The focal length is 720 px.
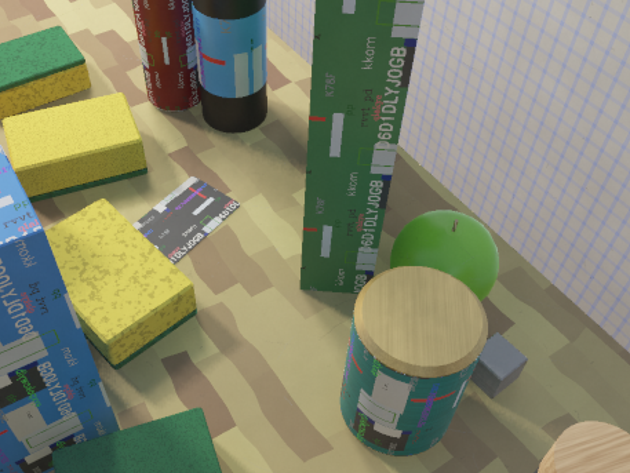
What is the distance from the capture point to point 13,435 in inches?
15.25

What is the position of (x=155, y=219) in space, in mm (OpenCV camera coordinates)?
(-129, -13, 575)

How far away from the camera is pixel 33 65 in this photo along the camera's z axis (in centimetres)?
64.4

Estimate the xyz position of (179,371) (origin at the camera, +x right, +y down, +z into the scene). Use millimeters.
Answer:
(-93, 93, 487)

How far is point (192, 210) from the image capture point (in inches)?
22.98

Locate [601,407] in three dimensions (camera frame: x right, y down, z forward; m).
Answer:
(0.193, 0.115, 0.487)

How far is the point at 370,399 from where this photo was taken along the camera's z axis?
41.2 centimetres

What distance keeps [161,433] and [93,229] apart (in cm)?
17.3

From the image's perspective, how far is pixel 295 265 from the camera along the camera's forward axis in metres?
0.553

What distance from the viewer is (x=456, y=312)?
1.302ft

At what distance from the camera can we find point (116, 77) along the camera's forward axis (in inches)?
27.23

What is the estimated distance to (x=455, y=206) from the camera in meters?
0.602

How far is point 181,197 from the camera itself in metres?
0.592
